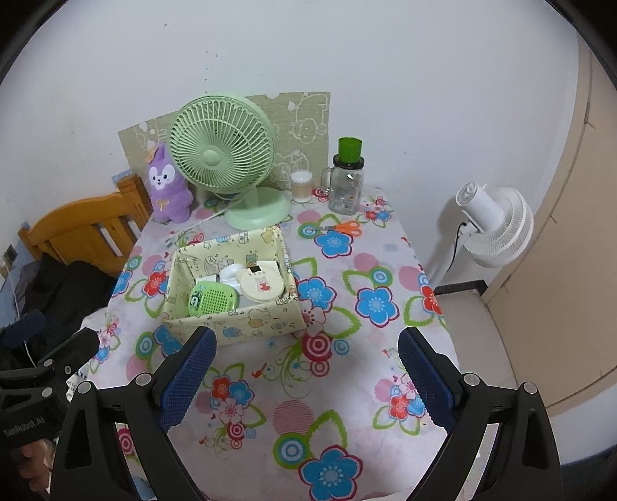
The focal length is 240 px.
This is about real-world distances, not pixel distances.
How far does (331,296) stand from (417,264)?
20.5 centimetres

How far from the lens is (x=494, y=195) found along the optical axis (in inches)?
22.41

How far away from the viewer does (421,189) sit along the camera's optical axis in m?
0.704

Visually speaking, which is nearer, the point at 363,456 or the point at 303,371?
the point at 363,456

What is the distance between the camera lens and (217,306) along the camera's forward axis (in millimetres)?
355

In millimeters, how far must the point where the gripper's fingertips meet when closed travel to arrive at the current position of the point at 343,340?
262

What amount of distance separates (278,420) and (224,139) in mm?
447

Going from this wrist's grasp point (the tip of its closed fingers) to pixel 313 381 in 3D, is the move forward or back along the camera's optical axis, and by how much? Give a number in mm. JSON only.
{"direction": "forward", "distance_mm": 196}

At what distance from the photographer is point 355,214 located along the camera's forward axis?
587 millimetres

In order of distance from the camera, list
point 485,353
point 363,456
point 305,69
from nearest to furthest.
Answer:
point 363,456, point 305,69, point 485,353

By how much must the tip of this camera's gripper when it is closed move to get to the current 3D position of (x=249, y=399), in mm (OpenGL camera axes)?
(-87, -166, -176)

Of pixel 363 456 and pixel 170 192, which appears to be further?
pixel 170 192

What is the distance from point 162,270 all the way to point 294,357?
0.362 metres

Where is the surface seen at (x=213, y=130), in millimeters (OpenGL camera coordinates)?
(-156, 222, -329)

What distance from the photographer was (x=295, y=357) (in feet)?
1.157

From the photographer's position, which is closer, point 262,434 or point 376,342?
point 262,434

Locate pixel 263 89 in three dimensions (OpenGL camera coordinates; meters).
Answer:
(-0.104, 0.420, -0.454)

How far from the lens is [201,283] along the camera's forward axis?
37.1 cm

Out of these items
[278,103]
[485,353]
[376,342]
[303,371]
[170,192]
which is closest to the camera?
[303,371]

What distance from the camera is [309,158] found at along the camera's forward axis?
0.611m

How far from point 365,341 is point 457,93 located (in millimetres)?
707

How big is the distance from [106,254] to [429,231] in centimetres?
133.5

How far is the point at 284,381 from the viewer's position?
0.325m

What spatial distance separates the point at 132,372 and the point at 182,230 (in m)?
0.382

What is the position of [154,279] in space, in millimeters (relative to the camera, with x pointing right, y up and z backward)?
(-346, -36, -459)

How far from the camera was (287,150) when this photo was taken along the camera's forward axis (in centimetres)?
58.9

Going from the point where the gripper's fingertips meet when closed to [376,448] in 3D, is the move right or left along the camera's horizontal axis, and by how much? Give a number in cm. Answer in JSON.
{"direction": "right", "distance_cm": 9.7}
